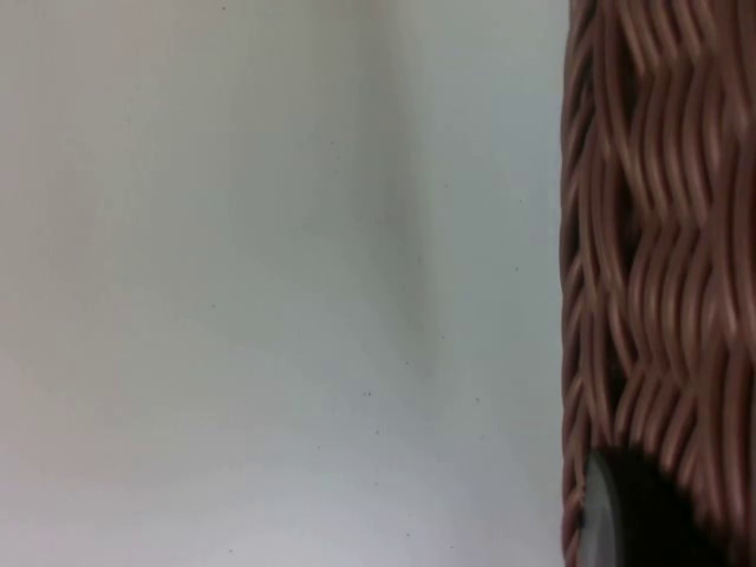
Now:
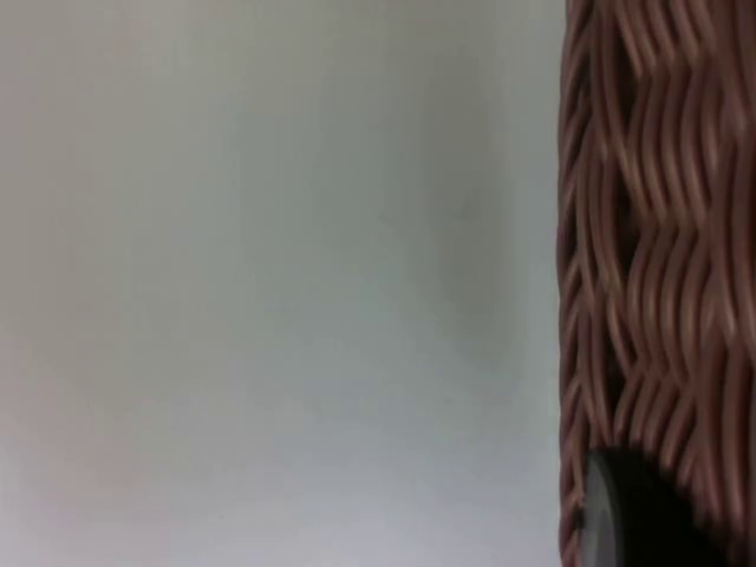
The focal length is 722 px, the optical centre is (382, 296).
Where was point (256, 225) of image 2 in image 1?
[185, 227]
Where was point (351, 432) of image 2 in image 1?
[273, 419]
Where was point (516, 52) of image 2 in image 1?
[429, 77]
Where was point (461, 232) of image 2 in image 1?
[378, 237]
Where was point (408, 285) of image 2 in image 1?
[328, 285]
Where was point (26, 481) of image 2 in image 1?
out of view
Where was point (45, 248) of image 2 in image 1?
out of view
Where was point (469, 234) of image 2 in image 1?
[385, 240]
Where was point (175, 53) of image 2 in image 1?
[110, 71]
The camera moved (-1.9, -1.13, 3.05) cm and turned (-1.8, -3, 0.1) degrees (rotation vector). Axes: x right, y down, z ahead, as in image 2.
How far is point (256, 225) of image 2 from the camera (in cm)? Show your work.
Same point in image 1: (185, 227)
Lens distortion: small
With the camera's turn undone = (185, 227) rotated by (1.8, 3, -0.1) degrees = (224, 205)
Disparity in x = 224 − 256 = -32 px
Pixels from centre = 224 − 382 = -158 px
Depth = (focal length × move right − pixels from centre × move ahead) / disparity = (722 × (-1.9) − (-158) × 3.05) / (-32) = (-1371.8 − (-481.9)) / (-32) = -889.9 / (-32) = 27.8 cm
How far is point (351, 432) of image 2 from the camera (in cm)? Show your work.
Same point in image 1: (273, 419)
Lens distortion: small
With the camera's turn undone = (273, 419) rotated by (1.8, 3, -0.1) degrees = (312, 395)
Disparity in x = 312 − 351 = -39 px
Pixels from centre = 312 − 382 = -70 px
Depth = (focal length × move right − pixels from centre × move ahead) / disparity = (722 × (-1.9) − (-70) × 3.05) / (-39) = (-1371.8 − (-213.5)) / (-39) = -1158.3 / (-39) = 29.7 cm
